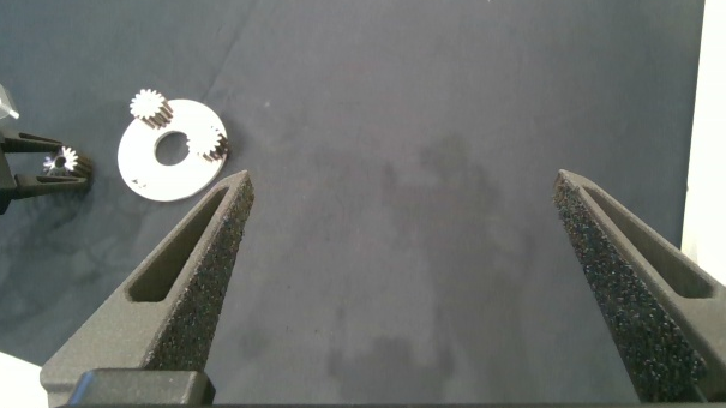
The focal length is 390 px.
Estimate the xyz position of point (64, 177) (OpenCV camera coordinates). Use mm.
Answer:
(-362, -33, 472)

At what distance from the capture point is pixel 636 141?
476mm

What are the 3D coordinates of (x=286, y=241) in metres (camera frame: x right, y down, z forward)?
(-0.091, 0.045, 0.463)

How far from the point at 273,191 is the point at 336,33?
24.5 cm

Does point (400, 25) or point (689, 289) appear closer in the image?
point (689, 289)

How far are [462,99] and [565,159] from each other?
14.8 centimetres

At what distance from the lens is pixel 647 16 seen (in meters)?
0.53

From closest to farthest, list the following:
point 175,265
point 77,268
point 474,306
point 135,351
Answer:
point 135,351, point 175,265, point 474,306, point 77,268

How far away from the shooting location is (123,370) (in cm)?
6.5

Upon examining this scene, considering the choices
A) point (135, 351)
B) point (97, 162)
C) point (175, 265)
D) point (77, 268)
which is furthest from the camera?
point (97, 162)

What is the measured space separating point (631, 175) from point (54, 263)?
2.307 ft

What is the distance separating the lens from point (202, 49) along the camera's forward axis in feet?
1.80

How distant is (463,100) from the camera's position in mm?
505

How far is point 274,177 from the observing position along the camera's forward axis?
0.49 m

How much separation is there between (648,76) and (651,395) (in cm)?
56.5

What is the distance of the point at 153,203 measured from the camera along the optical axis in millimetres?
485

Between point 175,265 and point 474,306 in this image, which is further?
point 474,306

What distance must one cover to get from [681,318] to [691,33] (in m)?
0.64

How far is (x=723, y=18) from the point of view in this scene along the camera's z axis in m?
0.52

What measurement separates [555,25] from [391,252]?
0.39m

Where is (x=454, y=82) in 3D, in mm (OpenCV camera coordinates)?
(121, -161, 513)

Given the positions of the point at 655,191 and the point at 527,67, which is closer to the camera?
the point at 655,191

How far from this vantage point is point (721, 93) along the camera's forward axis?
484 mm
